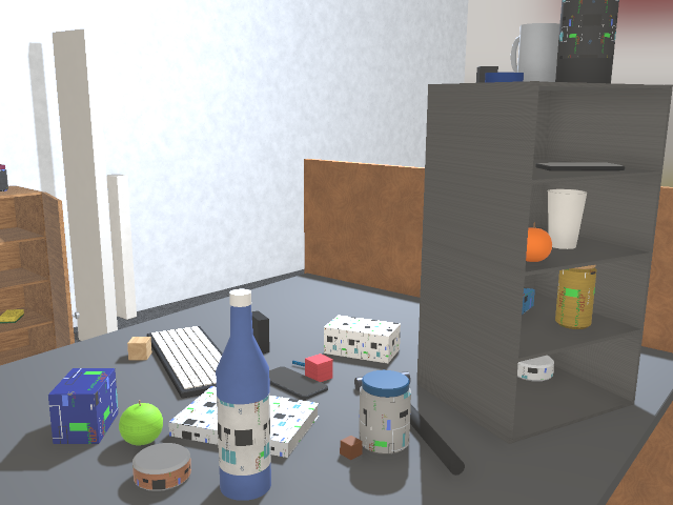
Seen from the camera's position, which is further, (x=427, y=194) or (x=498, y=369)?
(x=427, y=194)

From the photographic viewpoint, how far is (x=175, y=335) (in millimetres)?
1543

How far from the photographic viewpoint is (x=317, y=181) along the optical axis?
2.077m

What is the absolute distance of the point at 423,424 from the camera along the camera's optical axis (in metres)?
1.109

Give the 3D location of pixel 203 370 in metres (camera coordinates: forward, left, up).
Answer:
(1.348, 0.276, -0.245)

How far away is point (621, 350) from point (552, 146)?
43.1 centimetres

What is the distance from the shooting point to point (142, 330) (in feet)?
5.309

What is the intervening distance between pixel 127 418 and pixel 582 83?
2.940ft

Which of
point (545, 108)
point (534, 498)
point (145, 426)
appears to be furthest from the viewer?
point (545, 108)

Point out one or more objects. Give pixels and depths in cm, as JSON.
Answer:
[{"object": "keyboard", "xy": [187, 359], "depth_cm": 140.0}, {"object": "box", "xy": [362, 339], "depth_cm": 143.8}, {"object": "mug", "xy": [536, 52], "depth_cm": 113.1}]

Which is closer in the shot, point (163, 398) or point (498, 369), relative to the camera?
point (498, 369)

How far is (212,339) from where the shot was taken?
1565 millimetres

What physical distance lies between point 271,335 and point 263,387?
2.243 ft

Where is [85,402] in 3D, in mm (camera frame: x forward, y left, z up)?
(1068, 412, -246)

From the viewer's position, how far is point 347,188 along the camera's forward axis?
2006 mm

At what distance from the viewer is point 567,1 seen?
1.050 meters

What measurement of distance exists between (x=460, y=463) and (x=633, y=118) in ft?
2.252

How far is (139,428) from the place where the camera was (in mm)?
1053
